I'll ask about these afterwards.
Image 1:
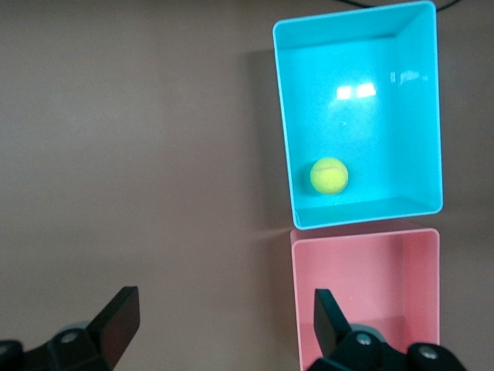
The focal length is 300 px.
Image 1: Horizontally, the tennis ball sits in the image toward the right.
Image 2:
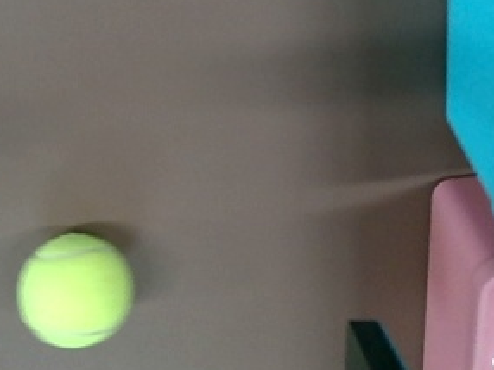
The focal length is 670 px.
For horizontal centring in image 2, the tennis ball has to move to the right.
